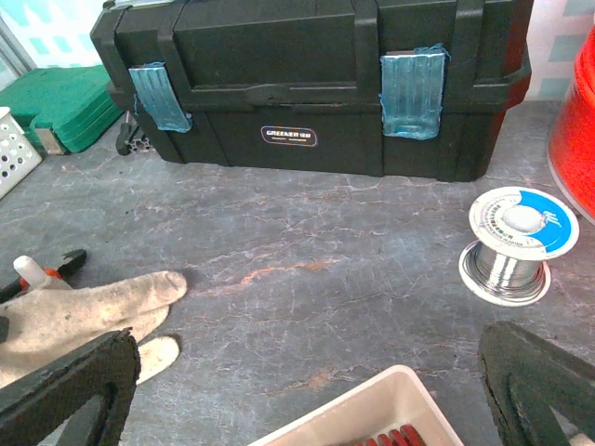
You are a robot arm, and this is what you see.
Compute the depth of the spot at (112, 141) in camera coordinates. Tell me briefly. Roughly 54.2 centimetres.
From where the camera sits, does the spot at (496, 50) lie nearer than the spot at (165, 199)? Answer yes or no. yes
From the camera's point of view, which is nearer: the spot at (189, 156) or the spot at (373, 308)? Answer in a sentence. The spot at (373, 308) sits closer.
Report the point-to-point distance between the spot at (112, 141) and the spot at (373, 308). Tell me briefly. roughly 46.4 centimetres
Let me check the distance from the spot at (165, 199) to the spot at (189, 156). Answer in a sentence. It's about 6.4 centimetres.
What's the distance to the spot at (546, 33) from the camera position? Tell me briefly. 40.1 centimetres, roughly.
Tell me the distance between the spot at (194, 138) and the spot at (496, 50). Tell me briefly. Around 30.5 centimetres.
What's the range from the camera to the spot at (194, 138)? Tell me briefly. Somewhere near 41.3 centimetres.
